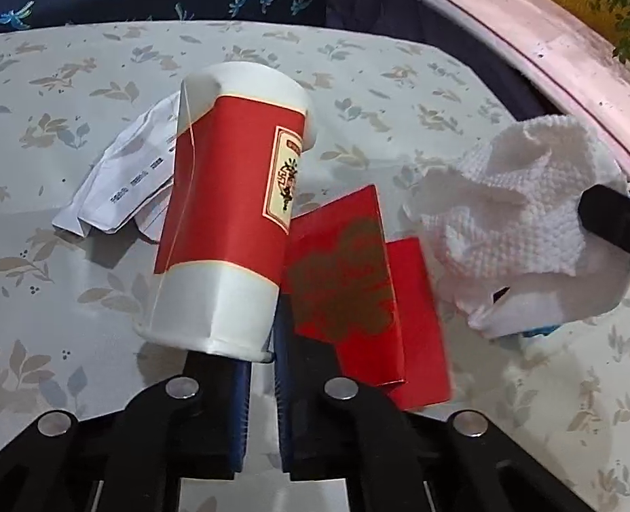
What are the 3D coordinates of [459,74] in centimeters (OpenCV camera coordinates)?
(16.2, -19.0, 40.4)

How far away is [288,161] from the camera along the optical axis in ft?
0.35

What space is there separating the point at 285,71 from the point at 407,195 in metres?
0.14

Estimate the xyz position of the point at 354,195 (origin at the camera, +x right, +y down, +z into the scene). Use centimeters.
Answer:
(1.8, -2.7, 18.5)

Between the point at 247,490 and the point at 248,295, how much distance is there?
0.10 m

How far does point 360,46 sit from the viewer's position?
14.40 inches

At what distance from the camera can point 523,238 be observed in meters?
0.16

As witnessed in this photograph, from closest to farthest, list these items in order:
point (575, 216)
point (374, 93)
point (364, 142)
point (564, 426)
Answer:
point (575, 216), point (564, 426), point (364, 142), point (374, 93)

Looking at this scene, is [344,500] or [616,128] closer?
[344,500]

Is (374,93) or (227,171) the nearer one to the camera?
(227,171)

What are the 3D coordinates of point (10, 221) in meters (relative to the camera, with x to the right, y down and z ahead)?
(-0.155, -0.013, 0.172)

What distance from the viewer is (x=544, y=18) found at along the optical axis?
2.069ft

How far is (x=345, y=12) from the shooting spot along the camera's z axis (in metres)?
0.72

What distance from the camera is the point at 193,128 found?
0.11 metres

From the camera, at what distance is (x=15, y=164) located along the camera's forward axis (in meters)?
0.19

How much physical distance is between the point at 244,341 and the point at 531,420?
191 millimetres

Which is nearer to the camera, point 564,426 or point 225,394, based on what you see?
point 225,394

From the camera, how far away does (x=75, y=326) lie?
159 mm

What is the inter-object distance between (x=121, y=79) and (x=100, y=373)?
206mm

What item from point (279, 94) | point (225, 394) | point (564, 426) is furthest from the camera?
point (564, 426)

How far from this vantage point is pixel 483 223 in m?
0.18

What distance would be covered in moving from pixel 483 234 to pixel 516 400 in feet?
0.33

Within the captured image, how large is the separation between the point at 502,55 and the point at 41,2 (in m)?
0.57
